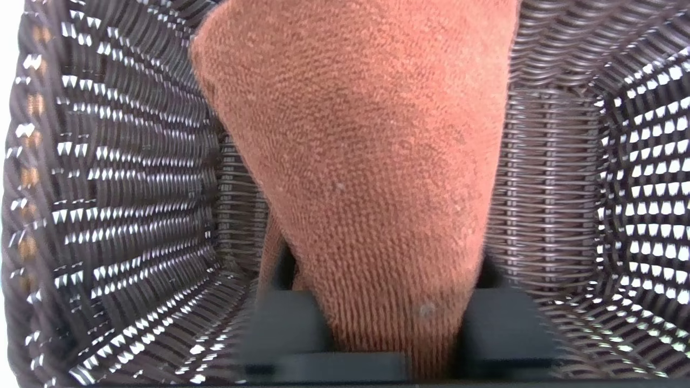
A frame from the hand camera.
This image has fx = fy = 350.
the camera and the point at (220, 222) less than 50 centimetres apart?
Yes.
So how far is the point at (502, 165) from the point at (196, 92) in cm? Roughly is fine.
Roughly 18 centimetres.
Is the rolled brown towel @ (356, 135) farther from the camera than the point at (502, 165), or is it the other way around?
The point at (502, 165).
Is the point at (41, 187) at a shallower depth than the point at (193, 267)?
Yes.
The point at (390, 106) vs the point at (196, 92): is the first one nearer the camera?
Yes.
